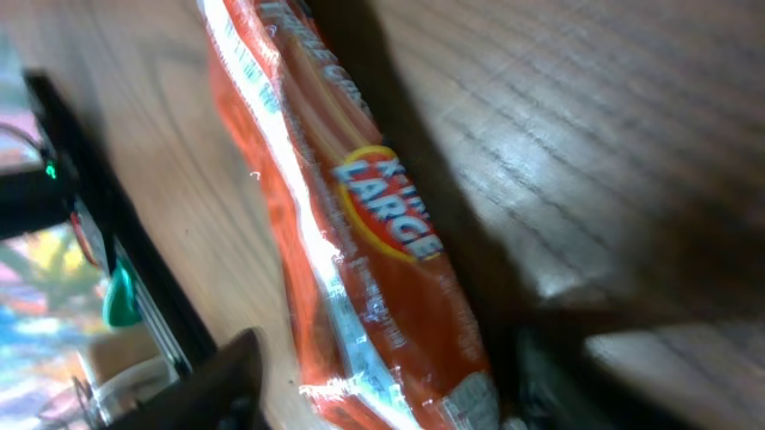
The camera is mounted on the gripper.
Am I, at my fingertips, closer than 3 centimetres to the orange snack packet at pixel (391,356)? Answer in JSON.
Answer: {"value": true}
